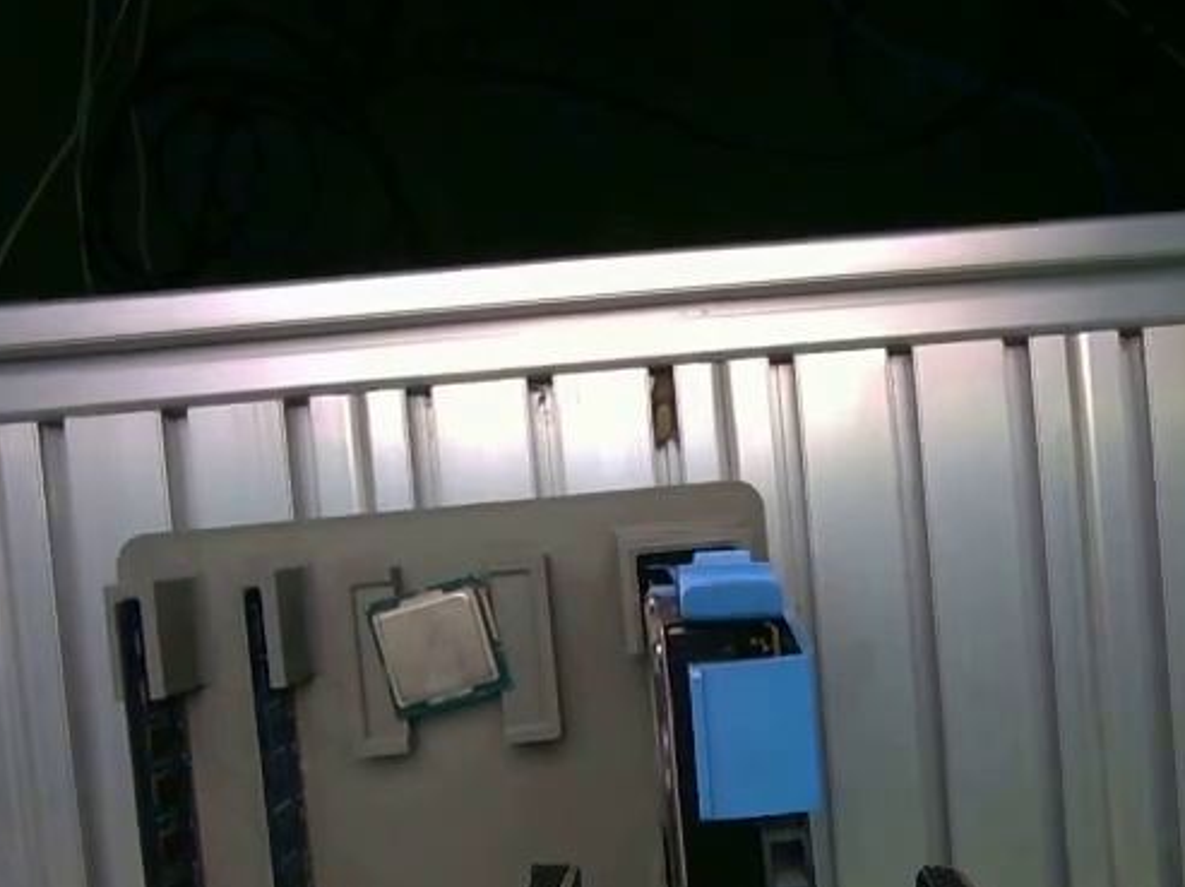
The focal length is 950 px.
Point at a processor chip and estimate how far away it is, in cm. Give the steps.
Location: (438, 645)
Opposite edges: (383, 663), (494, 632)
Apparent size = sqrt((494 - 383)^2 + (663 - 632)^2) = 115 px
Physical size: about 3.6 cm
Depth = focal length * physical size / apparent size = 950 * 3.6 / 115 = 29.7 cm
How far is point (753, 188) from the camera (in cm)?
102.8
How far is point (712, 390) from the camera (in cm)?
31.5
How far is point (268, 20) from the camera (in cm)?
103.0
